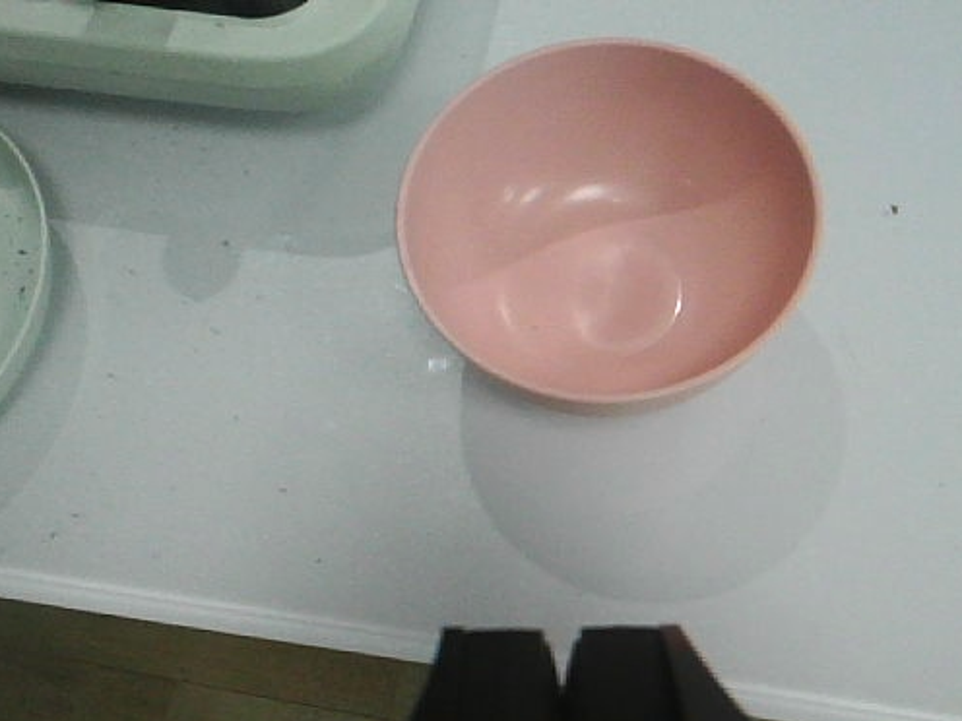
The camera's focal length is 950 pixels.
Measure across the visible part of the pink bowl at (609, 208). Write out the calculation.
Real size ≈ 13.4 cm
Opposite edges: (398, 221), (817, 221)
Size in pixels = 817 - 398 = 419 px
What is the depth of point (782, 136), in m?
0.303
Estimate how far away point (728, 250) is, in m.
0.322
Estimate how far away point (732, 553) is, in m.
0.316
